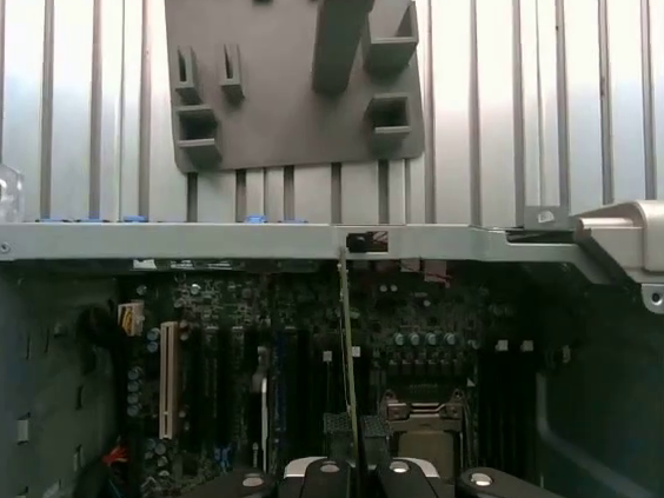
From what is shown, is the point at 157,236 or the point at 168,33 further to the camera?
the point at 168,33

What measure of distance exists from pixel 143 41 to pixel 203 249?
26.5 cm

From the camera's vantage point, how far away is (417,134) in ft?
1.306

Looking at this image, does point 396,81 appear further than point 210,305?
Yes

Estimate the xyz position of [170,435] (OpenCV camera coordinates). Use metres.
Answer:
(-0.120, 0.138, 0.340)

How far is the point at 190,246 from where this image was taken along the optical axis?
21.5 cm

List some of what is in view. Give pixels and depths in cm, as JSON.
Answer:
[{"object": "holder tray", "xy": [292, 74], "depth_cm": 38.9}]

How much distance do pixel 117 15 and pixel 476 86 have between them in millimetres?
311

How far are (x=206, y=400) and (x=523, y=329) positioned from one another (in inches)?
10.12

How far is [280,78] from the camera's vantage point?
0.388 meters

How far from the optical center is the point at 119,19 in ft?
1.275

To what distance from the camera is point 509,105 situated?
1.339 ft

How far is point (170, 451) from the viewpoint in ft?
1.158

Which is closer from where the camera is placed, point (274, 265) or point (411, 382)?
point (274, 265)

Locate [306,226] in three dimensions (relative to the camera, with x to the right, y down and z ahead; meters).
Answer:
(-0.012, -0.010, 0.220)

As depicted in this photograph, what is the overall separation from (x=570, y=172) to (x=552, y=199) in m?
0.029

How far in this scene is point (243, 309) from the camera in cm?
36.4

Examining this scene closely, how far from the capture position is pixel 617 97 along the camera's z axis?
415 mm
